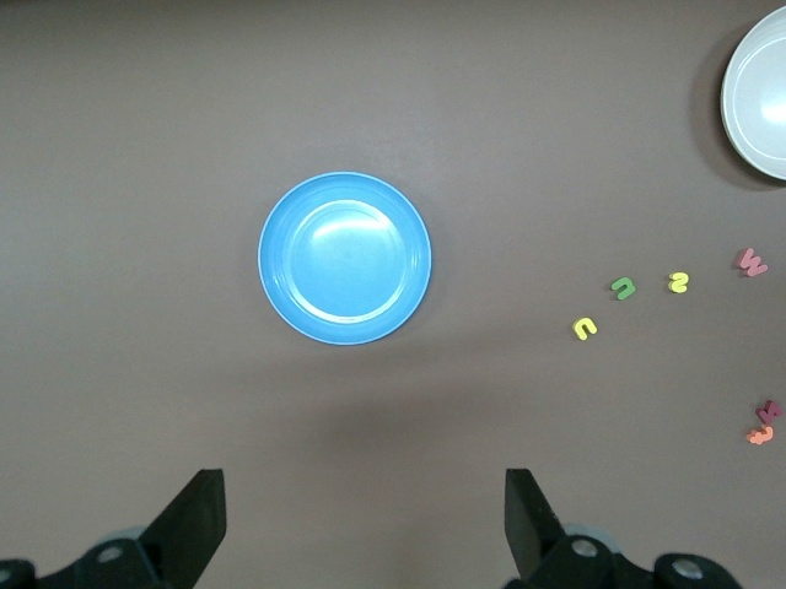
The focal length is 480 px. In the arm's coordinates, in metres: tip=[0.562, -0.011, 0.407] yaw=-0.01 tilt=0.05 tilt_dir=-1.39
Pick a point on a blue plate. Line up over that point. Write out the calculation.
Blue plate: at (345, 248)
Going straight down, the gripper lands at: (385, 307)
Offset right in the picture ≈ -0.044 m
Offset up in the picture ≈ 0.070 m
Picture right, in the arm's axes = (cos(yaw), sin(yaw)) = (cos(-0.01), sin(-0.01)) = (1.000, -0.010)
Picture up, in the arm's axes = (-sin(yaw), cos(yaw)) = (0.010, 1.000)
Move = offset right × picture right + offset up × picture up = -0.044 × (1.000, -0.010) + 0.070 × (0.010, 1.000) = (-0.043, 0.070) m
Goal = tip + move = (0.562, -0.011) + (-0.043, 0.070) = (0.519, 0.059) m
Length of the move = √((-0.043)² + 0.070²) = 0.082 m
Lined up before moving (within 0.02 m)? 0.082 ≥ 0.02, so no
